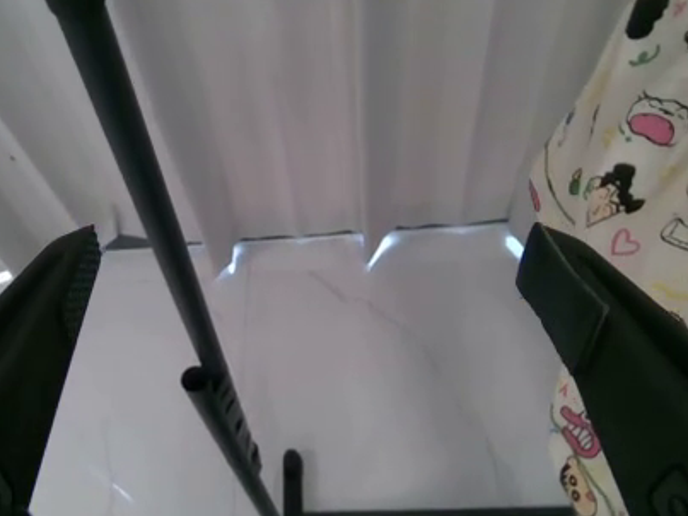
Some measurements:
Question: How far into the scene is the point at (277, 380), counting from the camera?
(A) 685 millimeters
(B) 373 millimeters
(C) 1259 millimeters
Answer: C

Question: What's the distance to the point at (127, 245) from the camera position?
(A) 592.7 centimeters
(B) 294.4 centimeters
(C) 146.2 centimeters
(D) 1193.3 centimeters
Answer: C

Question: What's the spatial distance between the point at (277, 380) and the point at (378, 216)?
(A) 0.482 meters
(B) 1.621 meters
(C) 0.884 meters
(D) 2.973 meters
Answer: A

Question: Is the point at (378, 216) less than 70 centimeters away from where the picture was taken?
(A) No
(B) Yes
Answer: A

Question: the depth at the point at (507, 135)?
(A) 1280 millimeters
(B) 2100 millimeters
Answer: A

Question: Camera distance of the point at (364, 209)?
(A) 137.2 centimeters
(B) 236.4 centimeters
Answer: A

